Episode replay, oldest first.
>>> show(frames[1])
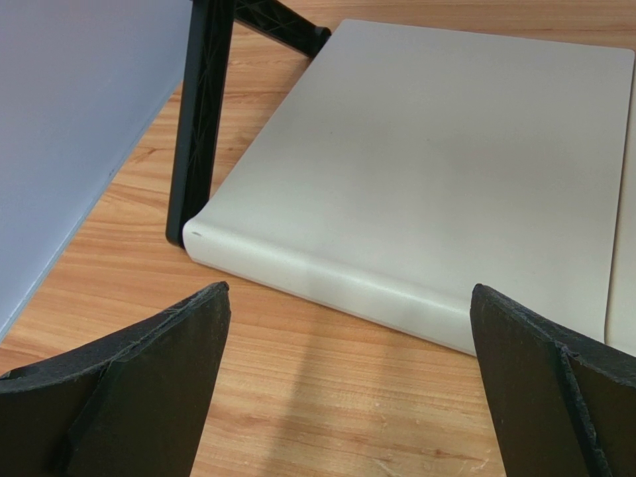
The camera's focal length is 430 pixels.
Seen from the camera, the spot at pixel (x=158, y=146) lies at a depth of 37 centimeters.
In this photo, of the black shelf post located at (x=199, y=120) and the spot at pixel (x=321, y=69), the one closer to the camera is the black shelf post located at (x=199, y=120).
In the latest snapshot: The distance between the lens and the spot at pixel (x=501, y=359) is 12 centimeters.
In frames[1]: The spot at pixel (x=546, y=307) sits 20 centimeters from the camera.
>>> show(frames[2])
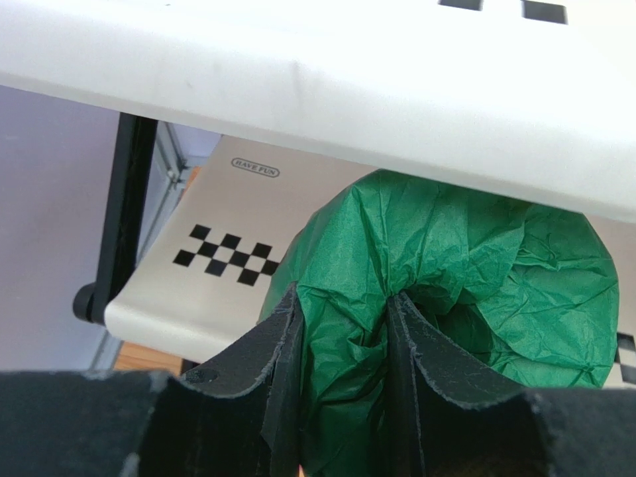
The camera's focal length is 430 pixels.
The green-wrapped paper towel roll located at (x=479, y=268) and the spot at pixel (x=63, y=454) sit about 11 centimeters from each other.
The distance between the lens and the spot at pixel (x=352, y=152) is 10 centimeters.
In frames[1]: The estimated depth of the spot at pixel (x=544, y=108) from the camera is 28 centimeters.
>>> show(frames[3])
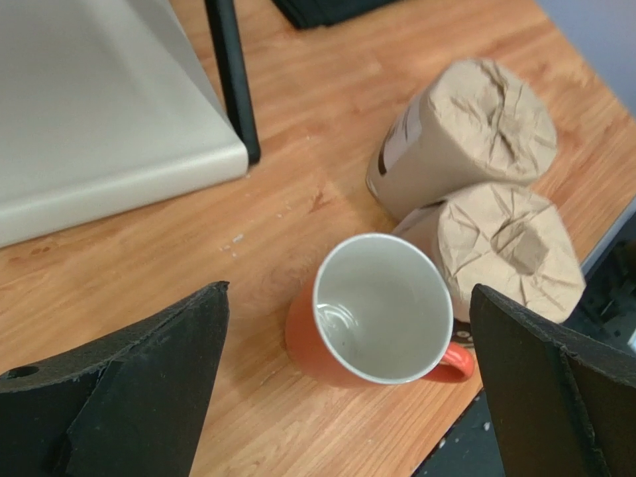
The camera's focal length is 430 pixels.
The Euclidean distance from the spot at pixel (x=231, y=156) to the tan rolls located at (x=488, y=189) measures 18 centimeters.
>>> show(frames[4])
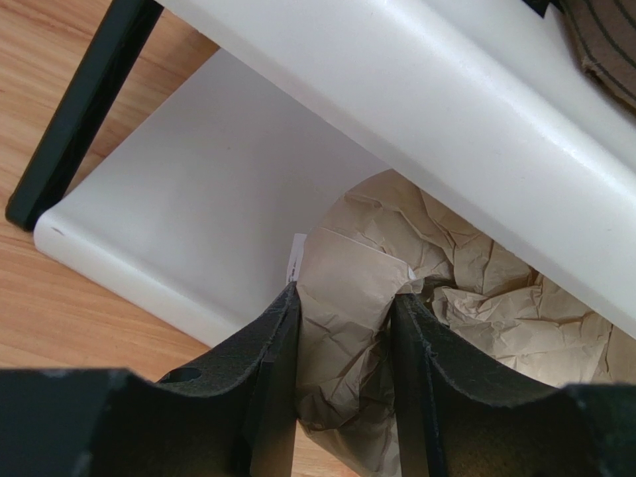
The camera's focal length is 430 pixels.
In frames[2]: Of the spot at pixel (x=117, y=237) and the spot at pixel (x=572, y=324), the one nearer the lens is the spot at pixel (x=572, y=324).
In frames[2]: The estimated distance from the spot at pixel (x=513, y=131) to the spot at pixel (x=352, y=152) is 4 centimeters.
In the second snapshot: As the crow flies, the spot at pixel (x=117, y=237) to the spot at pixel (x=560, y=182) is 26 centimeters.
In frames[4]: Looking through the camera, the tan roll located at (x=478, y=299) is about 12 centimeters away.
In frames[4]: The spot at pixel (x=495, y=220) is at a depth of 9 centimeters.
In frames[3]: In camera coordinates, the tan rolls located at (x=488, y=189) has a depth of 27 centimeters.
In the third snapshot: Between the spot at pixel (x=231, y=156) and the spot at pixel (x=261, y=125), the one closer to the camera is the spot at pixel (x=231, y=156).
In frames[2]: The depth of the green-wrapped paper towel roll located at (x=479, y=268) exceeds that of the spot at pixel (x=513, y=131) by 3 centimeters.
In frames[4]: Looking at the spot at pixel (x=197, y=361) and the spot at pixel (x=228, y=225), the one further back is the spot at pixel (x=228, y=225).
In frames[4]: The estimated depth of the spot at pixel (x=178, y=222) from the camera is 26 centimeters.
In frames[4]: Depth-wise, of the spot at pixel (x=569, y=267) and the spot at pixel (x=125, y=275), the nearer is the spot at pixel (x=569, y=267).
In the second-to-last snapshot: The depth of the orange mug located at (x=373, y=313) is 30 centimeters.
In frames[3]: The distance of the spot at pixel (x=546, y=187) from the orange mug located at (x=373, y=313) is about 29 centimeters.
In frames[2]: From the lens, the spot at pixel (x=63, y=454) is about 3 centimeters away.
